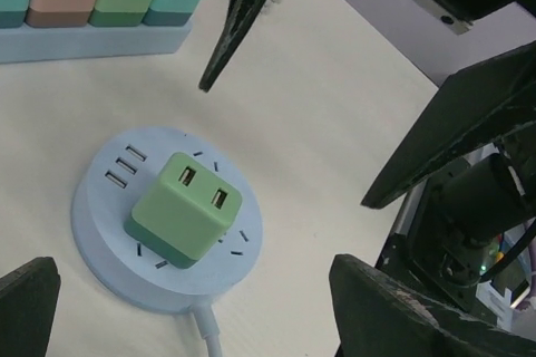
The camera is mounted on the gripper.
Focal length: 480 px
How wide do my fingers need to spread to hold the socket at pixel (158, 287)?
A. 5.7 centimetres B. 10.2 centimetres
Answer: B
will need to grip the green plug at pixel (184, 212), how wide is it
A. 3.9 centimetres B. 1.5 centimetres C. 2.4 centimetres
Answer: A
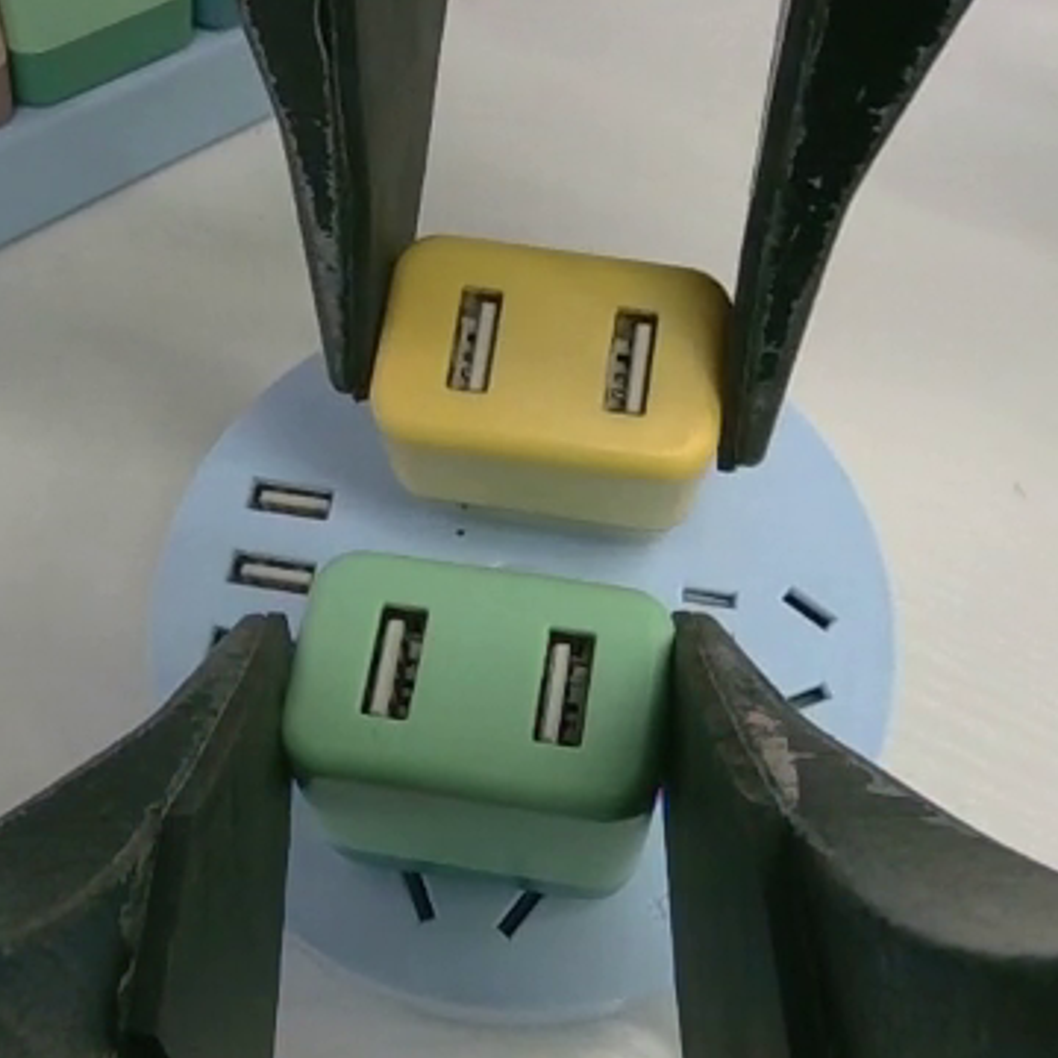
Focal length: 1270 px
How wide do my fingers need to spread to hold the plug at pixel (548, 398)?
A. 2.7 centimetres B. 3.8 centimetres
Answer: B
